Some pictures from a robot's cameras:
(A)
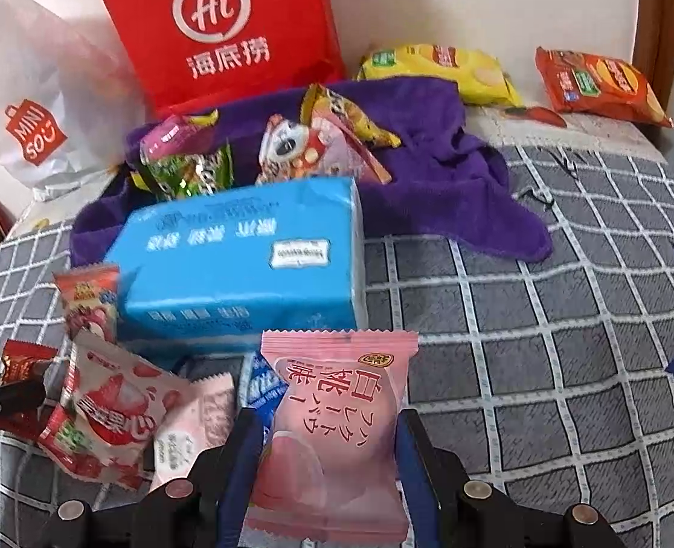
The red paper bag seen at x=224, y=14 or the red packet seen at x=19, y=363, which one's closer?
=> red packet
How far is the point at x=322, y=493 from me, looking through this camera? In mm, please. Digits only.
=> 93
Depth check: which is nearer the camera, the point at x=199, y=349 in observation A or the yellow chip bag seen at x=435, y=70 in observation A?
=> point at x=199, y=349 in observation A
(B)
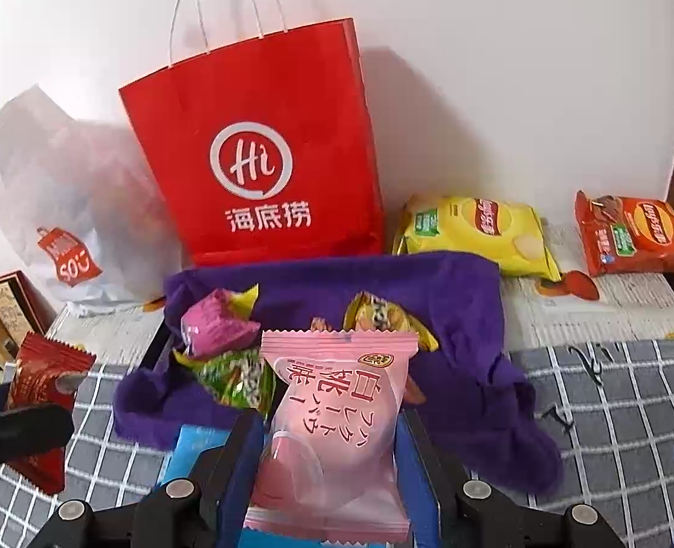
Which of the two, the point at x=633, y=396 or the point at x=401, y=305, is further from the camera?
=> point at x=401, y=305
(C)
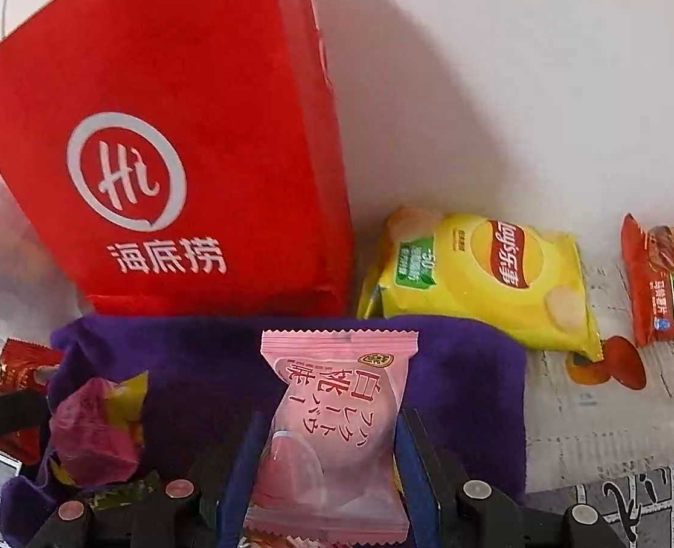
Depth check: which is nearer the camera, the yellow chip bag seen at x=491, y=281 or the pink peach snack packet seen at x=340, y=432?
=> pink peach snack packet
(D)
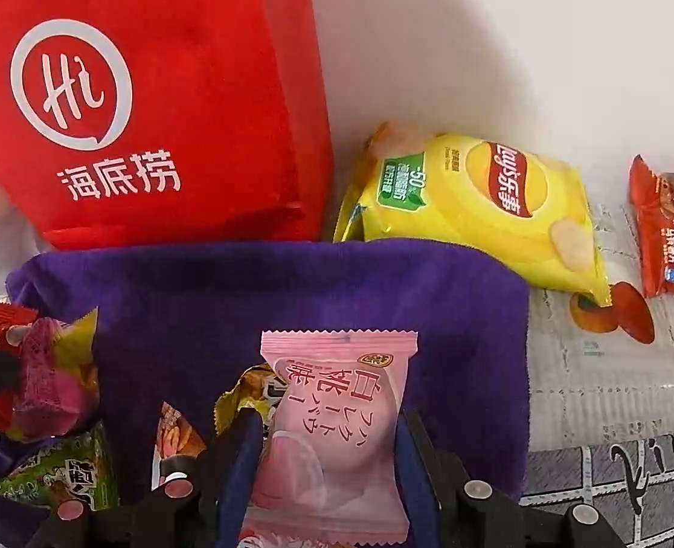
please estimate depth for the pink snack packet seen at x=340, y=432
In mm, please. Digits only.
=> 102
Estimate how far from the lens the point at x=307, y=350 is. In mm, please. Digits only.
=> 122
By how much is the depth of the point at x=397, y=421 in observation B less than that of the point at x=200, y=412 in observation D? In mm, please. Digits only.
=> 78
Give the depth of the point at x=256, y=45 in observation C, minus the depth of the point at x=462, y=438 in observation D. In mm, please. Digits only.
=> -22
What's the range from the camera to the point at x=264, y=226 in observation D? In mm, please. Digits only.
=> 208
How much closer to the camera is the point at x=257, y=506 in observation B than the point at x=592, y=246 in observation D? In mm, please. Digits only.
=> 115
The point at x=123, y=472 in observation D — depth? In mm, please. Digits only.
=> 163
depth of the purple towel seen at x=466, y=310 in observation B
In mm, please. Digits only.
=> 331
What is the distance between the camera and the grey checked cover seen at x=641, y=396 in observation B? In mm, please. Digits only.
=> 238
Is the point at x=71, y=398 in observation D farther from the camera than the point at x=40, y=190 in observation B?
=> No.
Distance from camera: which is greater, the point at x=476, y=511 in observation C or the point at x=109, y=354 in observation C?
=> point at x=109, y=354 in observation C
